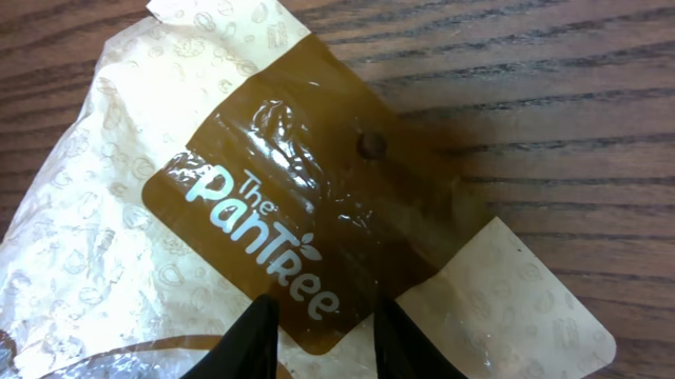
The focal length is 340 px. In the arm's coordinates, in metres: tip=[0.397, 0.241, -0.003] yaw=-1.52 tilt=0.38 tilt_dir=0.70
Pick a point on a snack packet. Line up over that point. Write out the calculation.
Snack packet: pixel (237, 183)
Going straight down, the gripper lands at: (333, 313)
Gap right in the picture ≈ -0.027 m
Gap up in the picture ≈ 0.035 m
Picture right, in the arm's axes = (cos(yaw), sin(yaw)) = (cos(-1.52), sin(-1.52)) = (0.051, -0.999)
Picture up, in the arm's axes = (-sin(yaw), cos(yaw)) = (0.999, 0.051)
Move = gap right * picture right + gap up * picture up = -0.027 * (0.051, -0.999) + 0.035 * (0.999, 0.051) = (0.034, 0.029) m
Target = tip + move = (0.397, 0.241) + (0.034, 0.029) = (0.431, 0.270) m
Length of the move = sqrt(0.034^2 + 0.029^2) = 0.045 m
Lined up before the move (within 0.02 m)? 0.045 >= 0.02, so no
